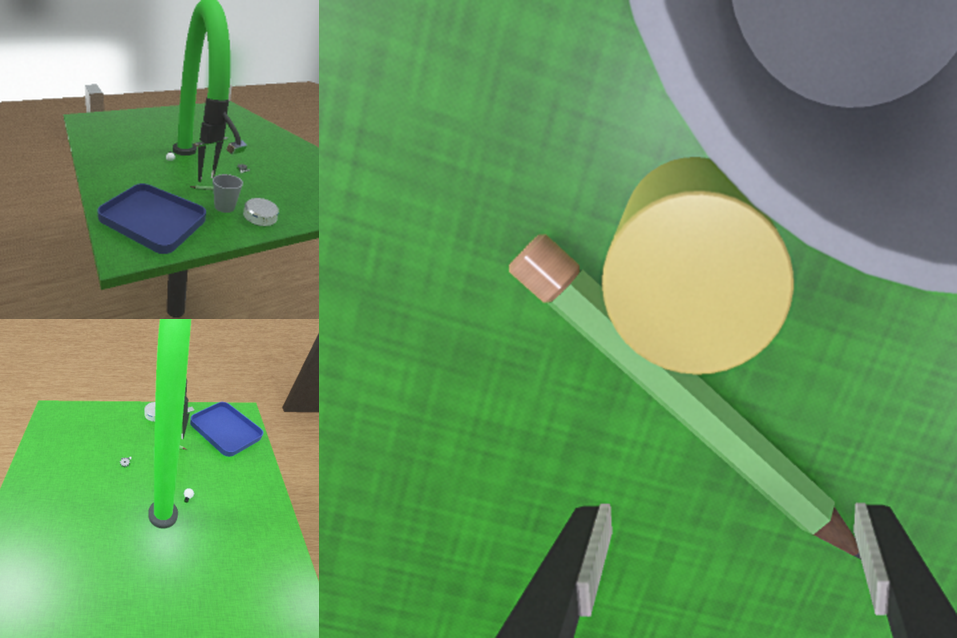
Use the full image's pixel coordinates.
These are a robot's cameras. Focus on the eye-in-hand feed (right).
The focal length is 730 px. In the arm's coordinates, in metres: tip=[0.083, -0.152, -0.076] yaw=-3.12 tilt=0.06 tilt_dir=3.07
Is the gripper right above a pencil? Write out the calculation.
Pencil: pixel (682, 395)
Where the gripper would land: (727, 457)
Error right in the picture ≈ -0.010 m
Error up in the picture ≈ 0.015 m
Picture right, in the arm's axes = (cos(yaw), sin(yaw)) = (cos(-3.12), sin(-3.12)) = (-1.000, -0.022)
Picture up, in the arm's axes = (-sin(yaw), cos(yaw)) = (0.022, -1.000)
Move = error right · picture right + error up · picture up = -0.010 · (-1.000, -0.022) + 0.015 · (0.022, -1.000) = (0.010, -0.015) m
Goal = tip + move = (0.083, -0.152) + (0.010, -0.015) = (0.093, -0.167) m
Length of the move = √(0.010² + (-0.015)²) = 0.018 m
Lined up (within 0.02 m)? 0.018 < 0.02, so yes
